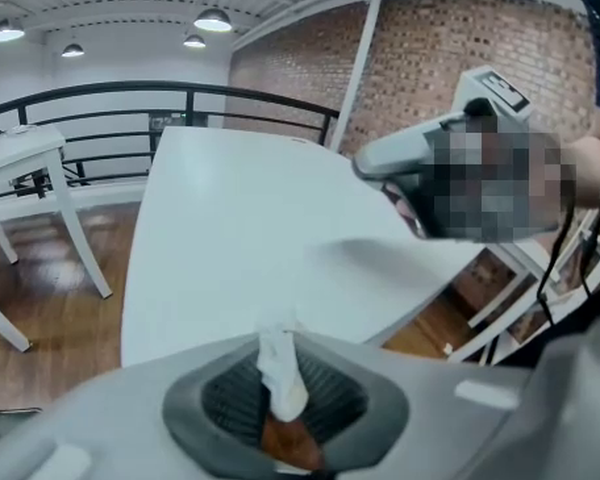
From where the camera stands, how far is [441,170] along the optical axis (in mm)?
131

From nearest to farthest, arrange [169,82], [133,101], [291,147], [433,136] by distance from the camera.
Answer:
[433,136], [291,147], [169,82], [133,101]

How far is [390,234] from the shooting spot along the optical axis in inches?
10.90

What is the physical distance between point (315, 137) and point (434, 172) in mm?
2720

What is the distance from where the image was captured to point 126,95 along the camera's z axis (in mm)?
3007

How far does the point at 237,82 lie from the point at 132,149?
3229 millimetres

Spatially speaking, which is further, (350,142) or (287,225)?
(350,142)

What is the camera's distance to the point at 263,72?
3091 mm

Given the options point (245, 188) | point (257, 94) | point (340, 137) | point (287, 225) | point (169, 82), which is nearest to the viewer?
point (287, 225)

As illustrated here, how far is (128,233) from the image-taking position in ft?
3.499

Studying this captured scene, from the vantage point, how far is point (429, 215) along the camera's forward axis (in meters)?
0.167

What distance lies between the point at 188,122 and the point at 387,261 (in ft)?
5.693

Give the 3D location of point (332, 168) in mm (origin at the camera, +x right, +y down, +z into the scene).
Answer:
(88, -189, 512)

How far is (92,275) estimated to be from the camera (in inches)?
23.33

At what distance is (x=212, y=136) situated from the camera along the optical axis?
1.784 ft

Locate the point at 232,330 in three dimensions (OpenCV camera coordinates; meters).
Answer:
(-0.041, 0.057, 0.112)

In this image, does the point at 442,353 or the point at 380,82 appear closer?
the point at 442,353

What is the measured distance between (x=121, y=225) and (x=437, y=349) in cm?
231.8

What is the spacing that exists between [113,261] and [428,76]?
2.653 m

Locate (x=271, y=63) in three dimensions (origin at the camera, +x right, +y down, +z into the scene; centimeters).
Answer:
(-41.7, -320.3, 283.7)

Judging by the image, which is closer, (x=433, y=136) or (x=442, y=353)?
(x=433, y=136)

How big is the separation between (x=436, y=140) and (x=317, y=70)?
2951 mm

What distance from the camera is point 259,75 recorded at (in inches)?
127.31
